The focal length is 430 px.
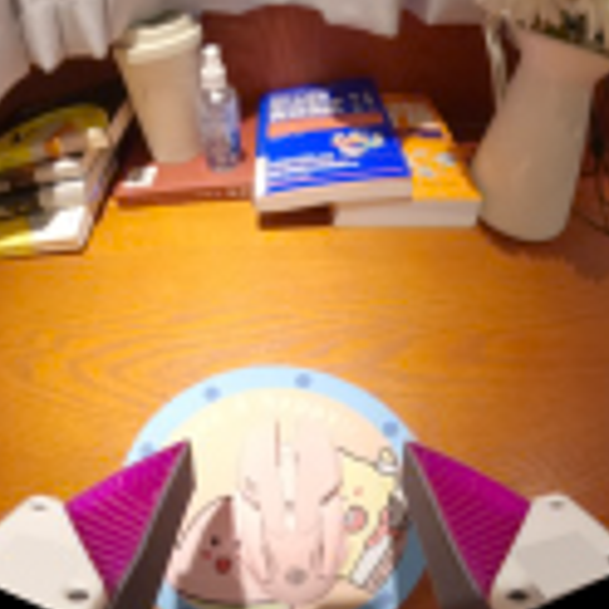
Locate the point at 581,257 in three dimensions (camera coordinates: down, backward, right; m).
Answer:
(-0.047, -0.393, 0.301)

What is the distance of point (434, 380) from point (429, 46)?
16.08 inches

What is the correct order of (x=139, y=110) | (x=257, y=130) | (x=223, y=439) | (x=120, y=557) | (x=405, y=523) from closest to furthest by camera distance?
(x=120, y=557) → (x=405, y=523) → (x=223, y=439) → (x=139, y=110) → (x=257, y=130)

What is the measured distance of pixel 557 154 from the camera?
1.086ft

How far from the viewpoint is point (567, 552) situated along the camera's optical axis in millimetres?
73

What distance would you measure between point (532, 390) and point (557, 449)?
0.055 meters

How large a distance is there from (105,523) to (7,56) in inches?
14.11

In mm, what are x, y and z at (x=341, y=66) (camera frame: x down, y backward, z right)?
(-296, -477, 48)

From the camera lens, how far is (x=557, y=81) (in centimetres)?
28.0

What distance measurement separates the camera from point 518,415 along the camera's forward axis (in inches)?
11.78

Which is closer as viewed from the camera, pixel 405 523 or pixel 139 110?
pixel 405 523

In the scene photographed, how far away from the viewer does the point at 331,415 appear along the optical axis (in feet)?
0.995

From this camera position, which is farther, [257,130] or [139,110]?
[257,130]

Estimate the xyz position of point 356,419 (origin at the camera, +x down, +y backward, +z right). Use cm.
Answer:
(8.3, -30.1, 3.7)

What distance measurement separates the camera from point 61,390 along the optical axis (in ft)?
1.029

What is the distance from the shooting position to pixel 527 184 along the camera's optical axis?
361 mm

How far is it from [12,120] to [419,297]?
551 mm

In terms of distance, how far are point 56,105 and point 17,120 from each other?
2.61 inches

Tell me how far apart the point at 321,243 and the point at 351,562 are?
27.9 cm

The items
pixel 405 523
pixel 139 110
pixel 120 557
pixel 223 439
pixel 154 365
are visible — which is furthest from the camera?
pixel 139 110

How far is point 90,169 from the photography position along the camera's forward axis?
1.309 feet

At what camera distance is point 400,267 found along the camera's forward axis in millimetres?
385
